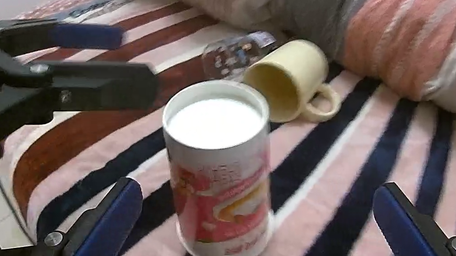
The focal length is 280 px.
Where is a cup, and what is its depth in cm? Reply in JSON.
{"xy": [271, 78], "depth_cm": 34.6}
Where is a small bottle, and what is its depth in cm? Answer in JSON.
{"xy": [231, 62], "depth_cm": 42.9}
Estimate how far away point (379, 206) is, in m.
0.10
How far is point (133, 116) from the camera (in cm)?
32.4
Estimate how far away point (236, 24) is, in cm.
51.6
